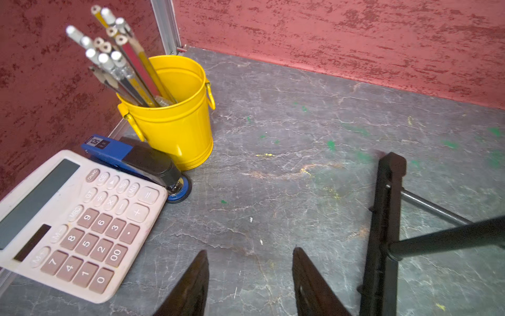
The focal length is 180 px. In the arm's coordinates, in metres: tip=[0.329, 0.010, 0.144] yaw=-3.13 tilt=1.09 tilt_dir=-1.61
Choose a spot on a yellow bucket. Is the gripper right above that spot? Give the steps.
Yellow bucket: pixel (174, 127)
Going straight down, the gripper lands at: (240, 276)
Offset right in the image: about -0.083 m
Offset up in the image: about 0.129 m
Image right, in the arm's axes = (cos(yaw), sin(yaw)) = (cos(-3.13), sin(-3.13)) = (-1.000, -0.012)
Image up, in the arm's axes = (-sin(yaw), cos(yaw)) = (0.012, -1.000)
Move = offset right * image right + offset up * image up = -0.083 * (-1.000, -0.012) + 0.129 * (0.012, -1.000) = (0.085, -0.128) m
Target = tip + move = (0.329, 0.010) + (0.085, -0.128) = (0.414, -0.118) m
Length of the move = sqrt(0.085^2 + (-0.128)^2) = 0.154 m
Lined up (within 0.02 m)? 0.154 >= 0.02, so no
